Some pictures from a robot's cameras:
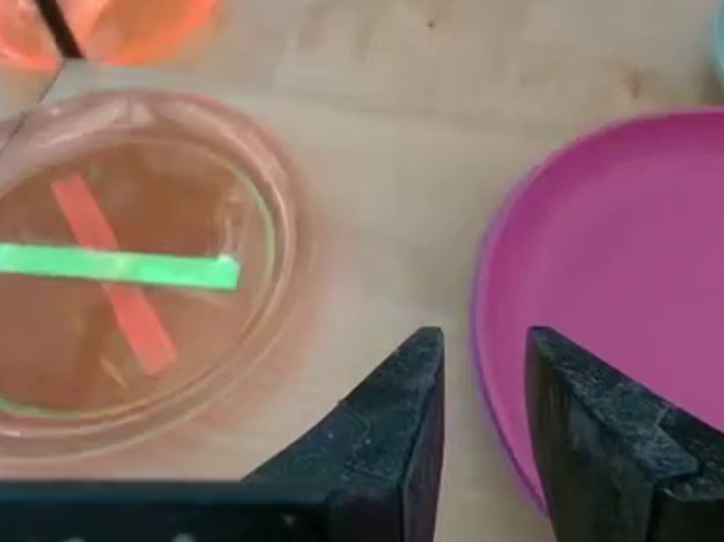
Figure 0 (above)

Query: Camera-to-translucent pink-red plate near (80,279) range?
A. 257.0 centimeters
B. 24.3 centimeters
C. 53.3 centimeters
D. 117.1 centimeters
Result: B.
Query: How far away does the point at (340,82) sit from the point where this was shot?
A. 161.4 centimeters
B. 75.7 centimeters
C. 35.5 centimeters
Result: C.
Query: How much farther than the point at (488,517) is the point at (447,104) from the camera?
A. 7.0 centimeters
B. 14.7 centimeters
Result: B.
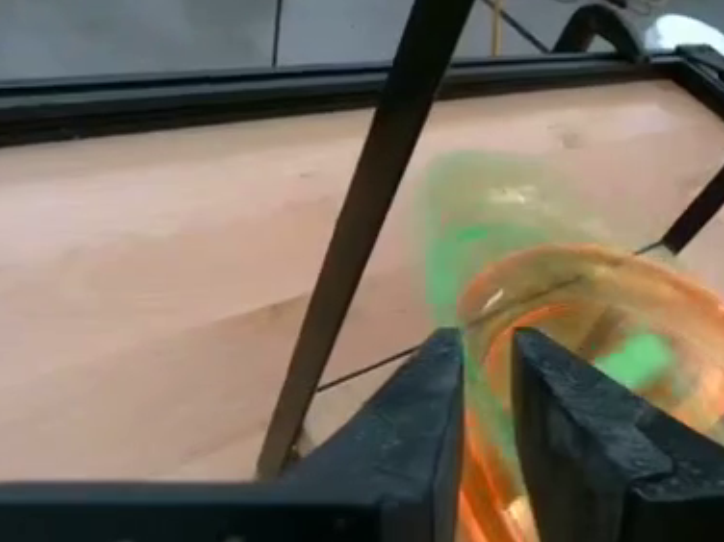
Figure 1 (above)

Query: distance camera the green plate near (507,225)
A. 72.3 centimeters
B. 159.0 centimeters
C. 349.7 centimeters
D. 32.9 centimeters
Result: D.
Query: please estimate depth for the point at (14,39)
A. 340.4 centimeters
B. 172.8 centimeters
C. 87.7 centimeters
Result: B.
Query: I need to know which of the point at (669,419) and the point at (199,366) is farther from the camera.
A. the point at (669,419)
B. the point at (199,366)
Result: B.
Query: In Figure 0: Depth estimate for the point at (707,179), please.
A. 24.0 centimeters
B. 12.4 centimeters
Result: A.
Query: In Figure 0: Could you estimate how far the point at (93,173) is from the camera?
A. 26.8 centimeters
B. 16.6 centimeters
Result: A.
